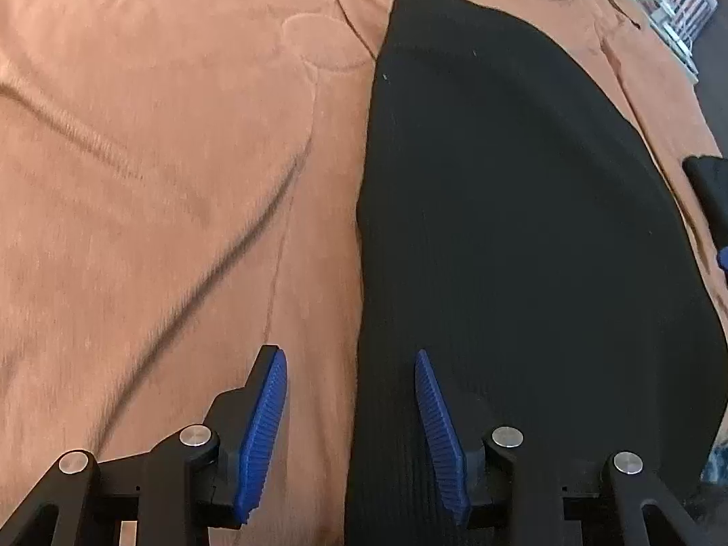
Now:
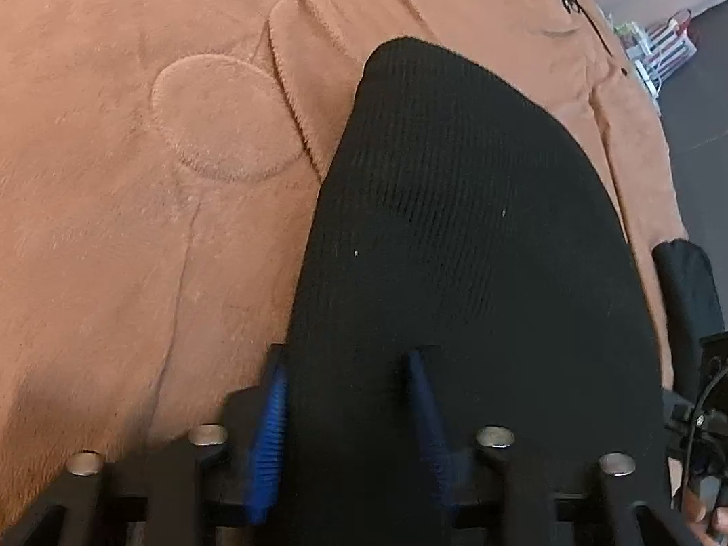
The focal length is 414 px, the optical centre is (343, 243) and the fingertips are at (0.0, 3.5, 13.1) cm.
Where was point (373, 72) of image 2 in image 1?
[396, 8]
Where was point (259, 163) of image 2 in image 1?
[348, 61]
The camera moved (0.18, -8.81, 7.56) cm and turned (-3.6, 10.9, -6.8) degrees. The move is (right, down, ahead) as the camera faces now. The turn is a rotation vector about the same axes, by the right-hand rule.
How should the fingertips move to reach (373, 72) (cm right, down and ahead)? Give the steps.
In image 1: (396, 8)
Lens distortion: too large to triangulate
Estimated depth ≈ 14.0 cm
Right of the camera ≈ 1.1 cm
Down from the camera ≈ -6.2 cm
Offset = (right, down, depth) − fingertips = (1.1, -6.2, 14.0) − (0.0, 3.5, 13.1) = (1.1, -9.7, 0.9) cm
Between the fingers? no
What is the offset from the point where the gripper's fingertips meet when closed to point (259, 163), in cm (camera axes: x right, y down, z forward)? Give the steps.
In image 1: (348, 61)
Lens distortion: too large to triangulate
Estimated depth ≈ 12.5 cm
Right of the camera = (x − centre x) × depth / focal length = (259 − 343) × 12.5 / 414 = -2.5 cm
Down from the camera = (y − centre y) × depth / focal length = (163 − 243) × 12.5 / 414 = -2.4 cm
Offset = (right, down, depth) − fingertips = (-2.5, -2.4, 12.5) − (0.0, 3.5, 13.1) = (-2.5, -5.9, -0.6) cm
Between the fingers? no
